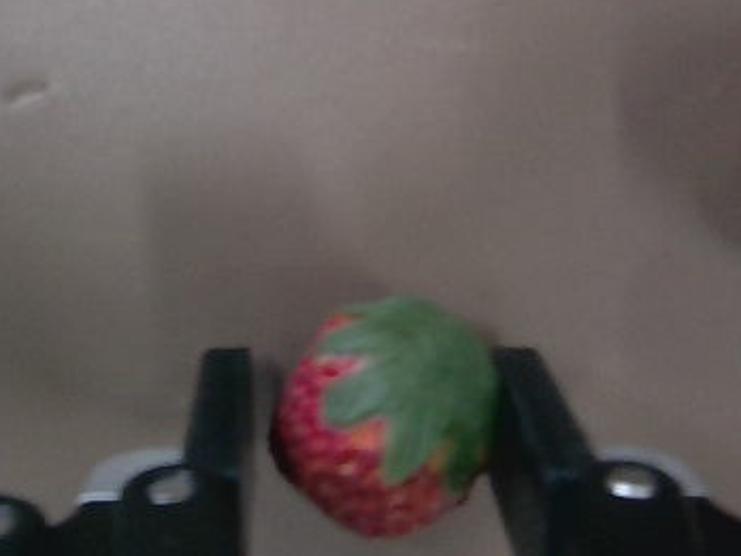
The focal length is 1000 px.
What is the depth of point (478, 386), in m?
0.14
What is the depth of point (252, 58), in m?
0.14
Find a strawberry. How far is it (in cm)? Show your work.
Position in the image: (384, 416)
Edges: (330, 513), (453, 317)
Size in pixels = √((453 − 330)² + (513 − 317)²) = 231 px
True size ≈ 3.2 cm
Depth = focal length × true size / size in pixels = 1000 × 3.2 / 231 = 13.9 cm
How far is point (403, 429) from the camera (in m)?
0.13
